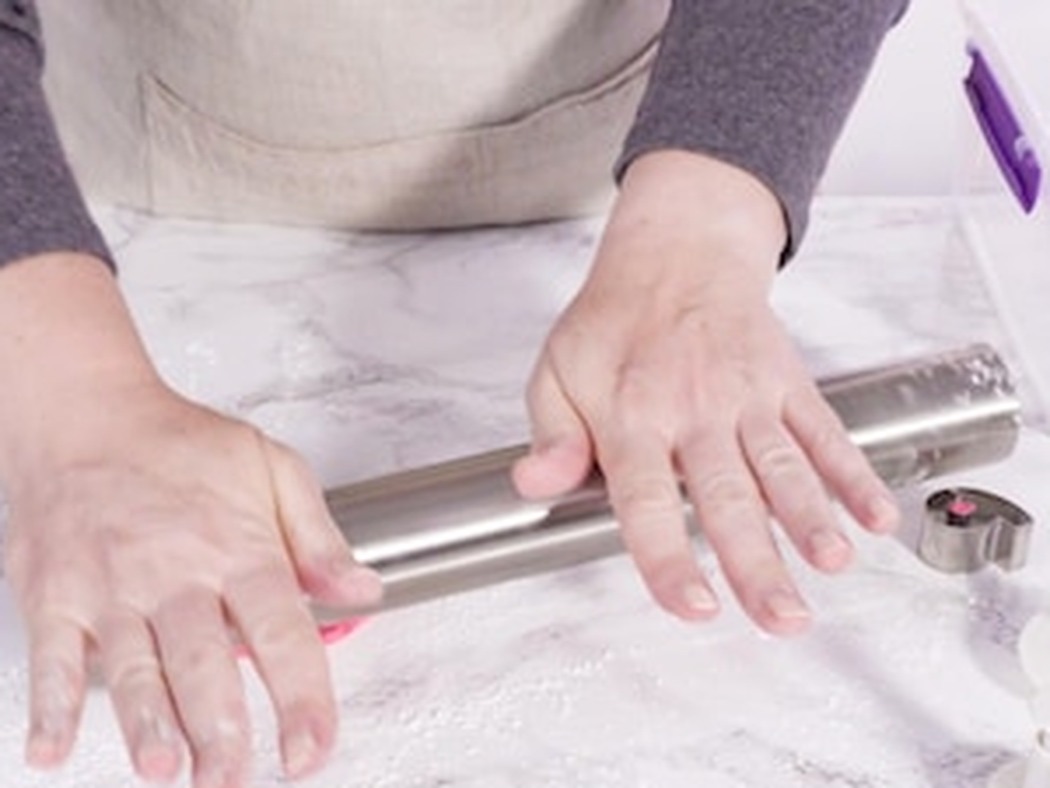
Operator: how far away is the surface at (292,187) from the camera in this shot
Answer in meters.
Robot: Looks like 1.291 meters.
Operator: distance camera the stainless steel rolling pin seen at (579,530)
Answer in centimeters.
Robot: Roughly 105.7 centimeters.
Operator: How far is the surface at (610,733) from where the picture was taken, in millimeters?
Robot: Depth: 1028 millimeters.
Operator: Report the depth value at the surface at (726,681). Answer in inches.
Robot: Its depth is about 41.3 inches.
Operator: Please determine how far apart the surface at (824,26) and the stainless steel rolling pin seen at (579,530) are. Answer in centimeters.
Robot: Close to 24.2 centimeters.
